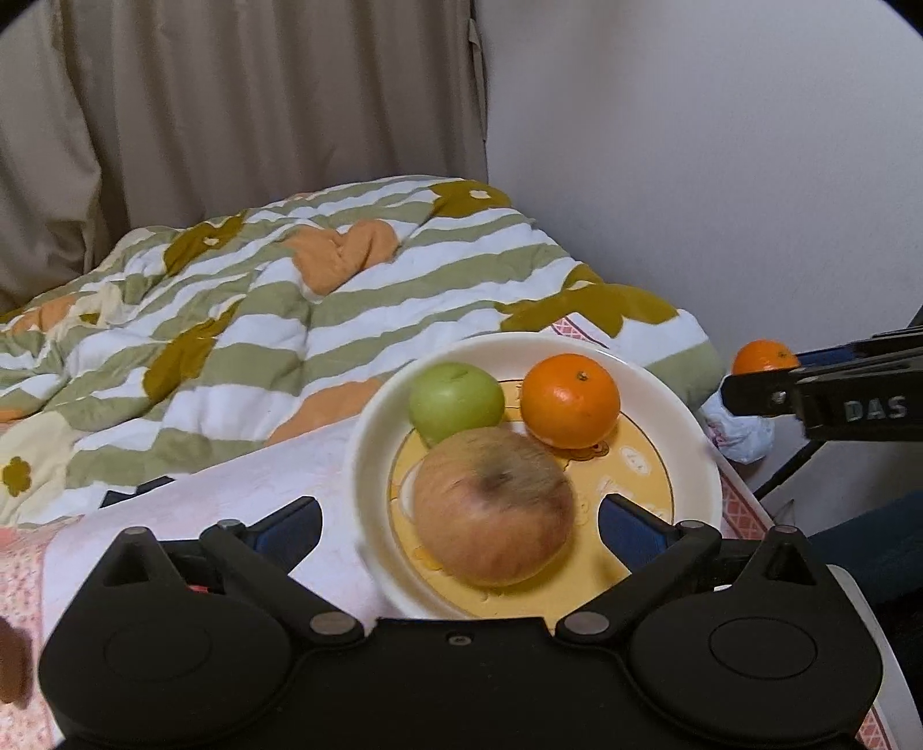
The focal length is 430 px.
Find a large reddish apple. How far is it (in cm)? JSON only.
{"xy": [494, 508], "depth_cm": 16.0}
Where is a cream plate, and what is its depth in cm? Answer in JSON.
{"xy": [370, 439], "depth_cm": 23.0}
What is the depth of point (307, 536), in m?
0.125
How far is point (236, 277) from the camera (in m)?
0.729
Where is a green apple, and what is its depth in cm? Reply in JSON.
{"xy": [456, 401], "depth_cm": 22.4}
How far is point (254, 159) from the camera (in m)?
0.997
